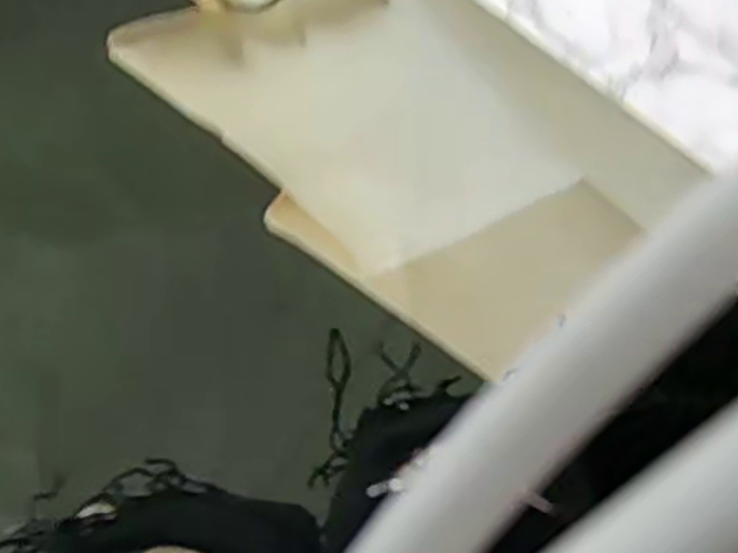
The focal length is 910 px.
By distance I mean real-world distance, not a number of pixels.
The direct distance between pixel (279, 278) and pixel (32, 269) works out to 13 centimetres.
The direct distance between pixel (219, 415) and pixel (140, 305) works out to 8 centimetres.
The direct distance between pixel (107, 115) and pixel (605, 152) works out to 29 centimetres.
